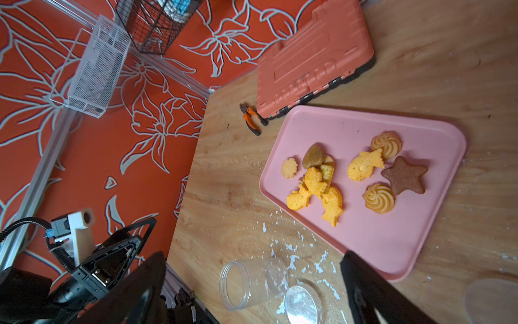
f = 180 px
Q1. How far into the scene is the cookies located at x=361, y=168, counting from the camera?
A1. 29.4 cm

